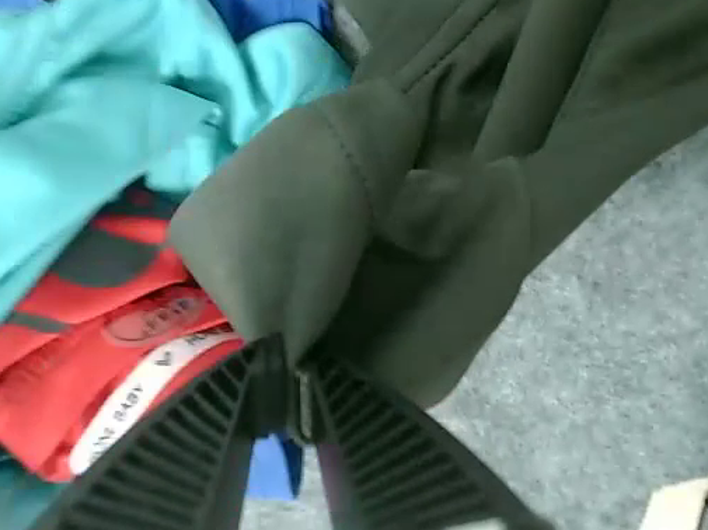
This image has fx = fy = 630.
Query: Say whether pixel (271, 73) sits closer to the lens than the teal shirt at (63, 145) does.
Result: no
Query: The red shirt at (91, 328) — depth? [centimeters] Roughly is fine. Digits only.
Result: 19
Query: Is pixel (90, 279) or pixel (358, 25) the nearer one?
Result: pixel (90, 279)
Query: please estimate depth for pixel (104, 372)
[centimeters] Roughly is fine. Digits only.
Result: 18
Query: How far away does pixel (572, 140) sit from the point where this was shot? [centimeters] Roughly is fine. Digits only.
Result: 20
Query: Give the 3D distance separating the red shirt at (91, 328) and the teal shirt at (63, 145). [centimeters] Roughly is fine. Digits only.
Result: 6
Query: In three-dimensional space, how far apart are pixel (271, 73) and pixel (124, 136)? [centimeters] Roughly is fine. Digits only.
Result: 6
